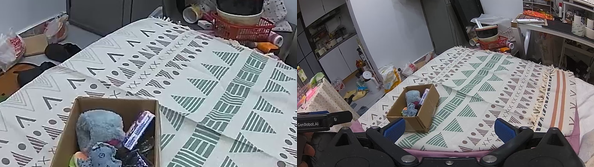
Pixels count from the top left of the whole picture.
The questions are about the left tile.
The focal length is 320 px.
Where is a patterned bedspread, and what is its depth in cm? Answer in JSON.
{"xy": [236, 100], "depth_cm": 71.2}
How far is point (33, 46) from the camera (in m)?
1.616
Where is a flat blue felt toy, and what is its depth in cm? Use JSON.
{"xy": [103, 165], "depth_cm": 48.7}
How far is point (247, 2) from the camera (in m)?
0.870
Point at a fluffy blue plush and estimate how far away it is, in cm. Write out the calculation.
Location: (97, 128)
Opposite edges: (75, 134), (123, 124)
Span in pixels = sqrt((123 - 75)^2 + (134 - 124)^2) = 49 px
Actual span ≈ 8.5 cm
Distance from the camera = focal length * actual span / span in pixels = 320 * 8.5 / 49 = 55.5 cm
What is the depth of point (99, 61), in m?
0.803
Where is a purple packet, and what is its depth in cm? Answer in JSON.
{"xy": [140, 124], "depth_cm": 52.1}
